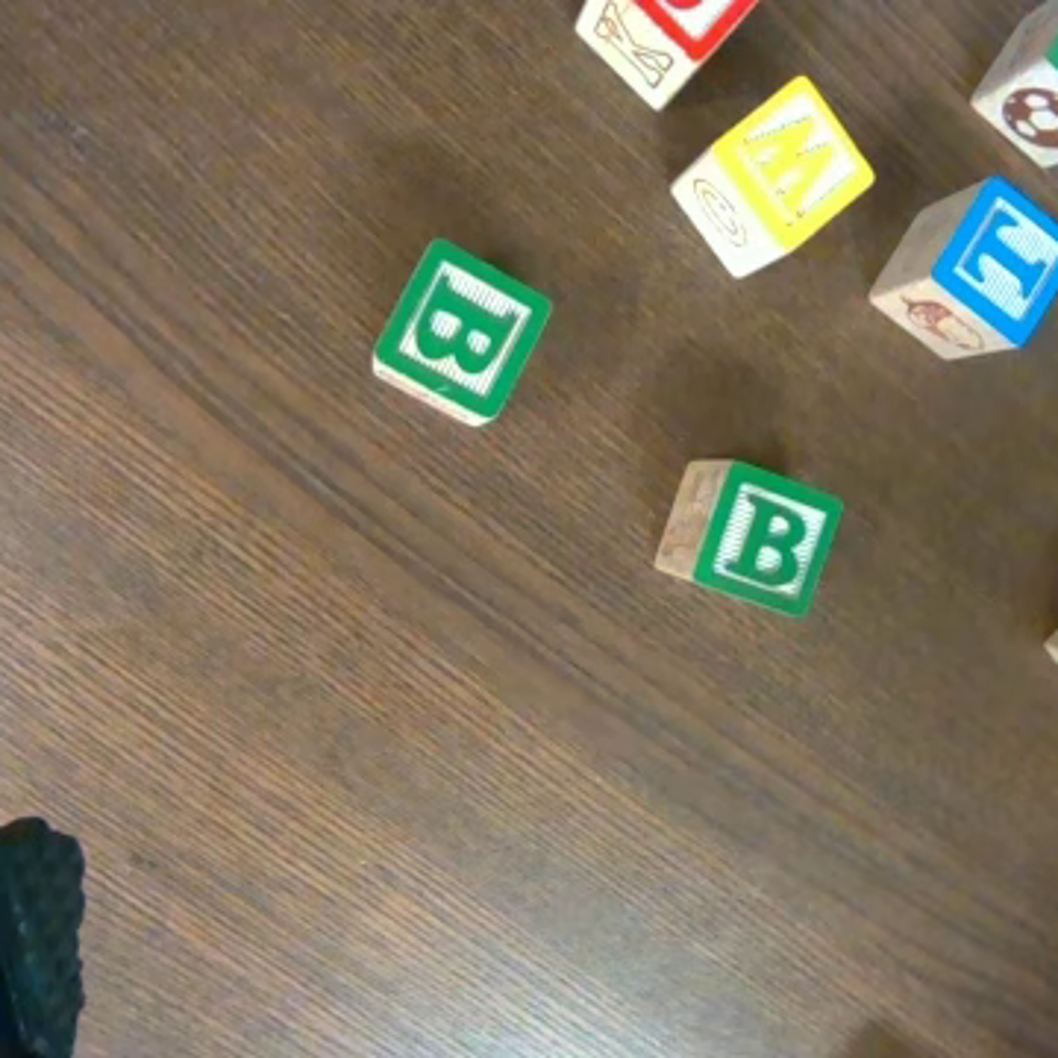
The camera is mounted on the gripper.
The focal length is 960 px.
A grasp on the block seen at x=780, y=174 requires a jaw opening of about 39mm.
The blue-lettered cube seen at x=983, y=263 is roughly 40mm across.
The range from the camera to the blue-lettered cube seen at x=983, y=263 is 225mm.
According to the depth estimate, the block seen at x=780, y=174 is 216mm from the camera.
